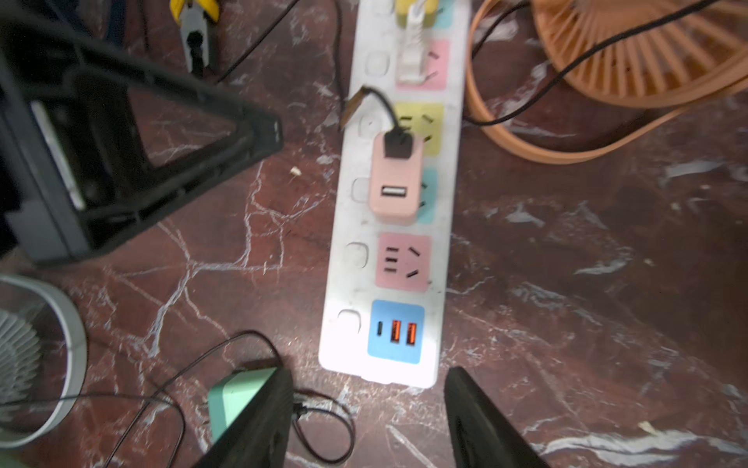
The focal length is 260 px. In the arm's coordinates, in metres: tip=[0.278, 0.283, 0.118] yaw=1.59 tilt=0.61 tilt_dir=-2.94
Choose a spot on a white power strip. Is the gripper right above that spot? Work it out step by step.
White power strip: pixel (380, 307)
Going straight down, the gripper lands at: (384, 331)
Error right in the image ≈ -0.003 m
Error up in the image ≈ 0.014 m
Image right, in the arm's axes = (cos(yaw), sin(yaw)) = (cos(1.59), sin(1.59)) = (-0.019, 1.000)
Image up, in the arm's axes = (-sin(yaw), cos(yaw)) = (-1.000, -0.019)
Move = error right * image right + error up * image up = -0.003 * (-0.019, 1.000) + 0.014 * (-1.000, -0.019) = (-0.014, -0.003) m
Target = tip + move = (0.278, 0.283) + (-0.014, -0.003) = (0.264, 0.280) m
Distance to move = sqrt((-0.014)^2 + (-0.003)^2) = 0.014 m
Lined up (within 0.02 m)? 0.014 < 0.02, so yes
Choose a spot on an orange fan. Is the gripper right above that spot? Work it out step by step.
Orange fan: pixel (676, 47)
Going straight down, the gripper lands at: (384, 331)
Error right in the image ≈ 0.154 m
Error up in the image ≈ 0.143 m
Image right, in the arm's axes = (cos(yaw), sin(yaw)) = (cos(1.59), sin(1.59)) = (-0.019, 1.000)
Image up, in the arm's axes = (-sin(yaw), cos(yaw)) = (-1.000, -0.019)
Move = error right * image right + error up * image up = 0.154 * (-0.019, 1.000) + 0.143 * (-1.000, -0.019) = (-0.146, 0.151) m
Target = tip + move = (0.278, 0.283) + (-0.146, 0.151) = (0.132, 0.434) m
Distance to move = sqrt((-0.146)^2 + 0.151^2) = 0.210 m
Lined up (within 0.02 m)? 0.210 >= 0.02, so no
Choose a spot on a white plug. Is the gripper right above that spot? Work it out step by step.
White plug: pixel (411, 61)
Going straight down, the gripper lands at: (384, 331)
Error right in the image ≈ 0.019 m
Error up in the image ≈ 0.165 m
Image right, in the arm's axes = (cos(yaw), sin(yaw)) = (cos(1.59), sin(1.59)) = (-0.019, 1.000)
Image up, in the arm's axes = (-sin(yaw), cos(yaw)) = (-1.000, -0.019)
Move = error right * image right + error up * image up = 0.019 * (-0.019, 1.000) + 0.165 * (-1.000, -0.019) = (-0.165, 0.016) m
Target = tip + move = (0.278, 0.283) + (-0.165, 0.016) = (0.113, 0.299) m
Distance to move = sqrt((-0.165)^2 + 0.016^2) = 0.166 m
Lined up (within 0.02 m)? 0.166 >= 0.02, so no
